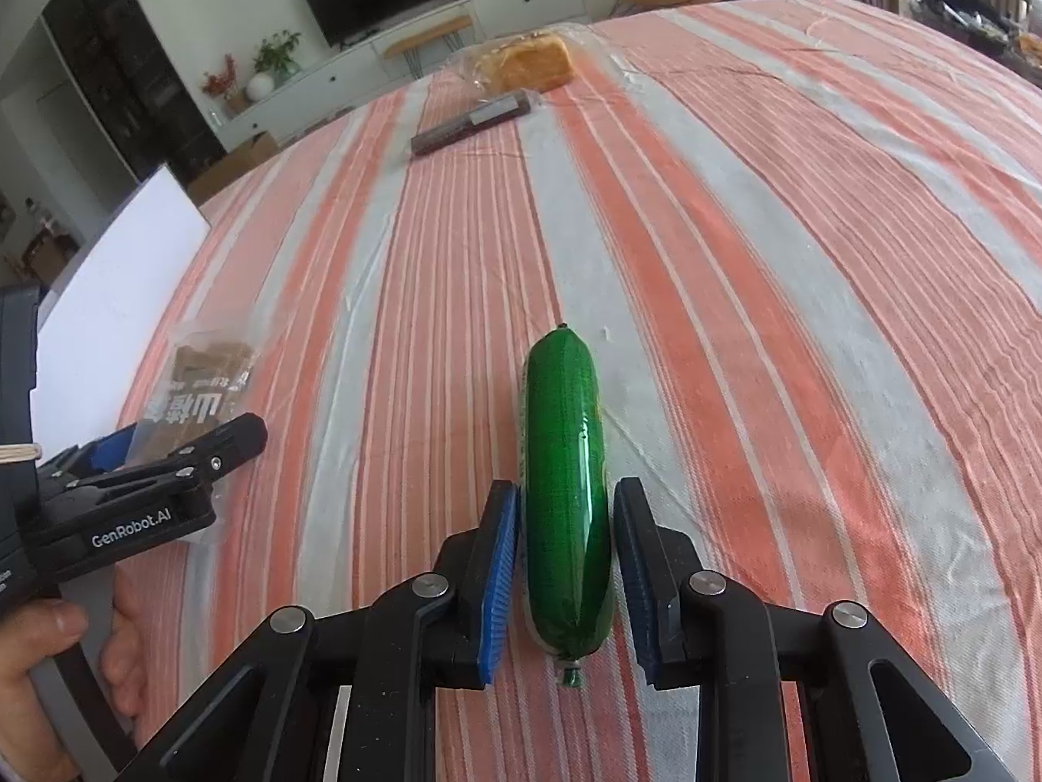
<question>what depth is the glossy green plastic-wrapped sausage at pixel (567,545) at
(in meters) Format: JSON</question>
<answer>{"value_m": 0.104}</answer>
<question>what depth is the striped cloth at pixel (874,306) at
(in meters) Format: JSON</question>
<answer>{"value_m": 0.141}</answer>
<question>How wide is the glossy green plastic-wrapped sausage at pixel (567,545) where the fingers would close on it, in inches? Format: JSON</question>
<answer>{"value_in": 0.8}</answer>
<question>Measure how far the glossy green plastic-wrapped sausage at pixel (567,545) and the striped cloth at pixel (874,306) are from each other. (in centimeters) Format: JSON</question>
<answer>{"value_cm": 13.3}</answer>
